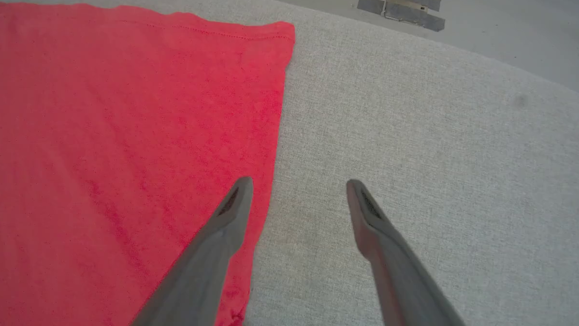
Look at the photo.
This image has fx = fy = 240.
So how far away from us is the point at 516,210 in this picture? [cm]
21.5 centimetres
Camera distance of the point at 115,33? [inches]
9.4 inches
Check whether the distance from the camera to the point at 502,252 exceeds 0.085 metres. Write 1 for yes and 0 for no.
1
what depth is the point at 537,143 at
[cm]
23.2 centimetres
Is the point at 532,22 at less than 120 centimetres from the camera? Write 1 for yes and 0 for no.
1
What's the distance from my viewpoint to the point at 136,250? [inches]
7.5 inches
